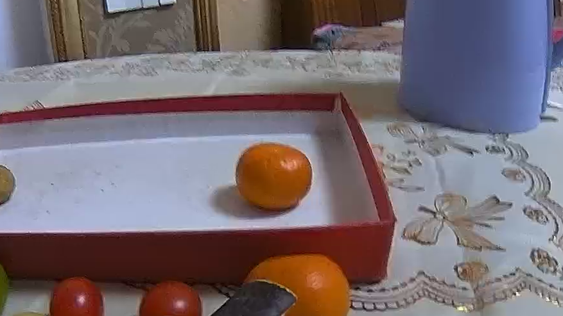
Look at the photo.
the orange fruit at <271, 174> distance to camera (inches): 10.5
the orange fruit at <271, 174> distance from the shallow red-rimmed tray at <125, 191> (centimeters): 10.8
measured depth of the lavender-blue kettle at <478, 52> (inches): 14.3
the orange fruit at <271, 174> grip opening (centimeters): 4.4
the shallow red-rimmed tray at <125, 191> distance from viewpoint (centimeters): 31.7
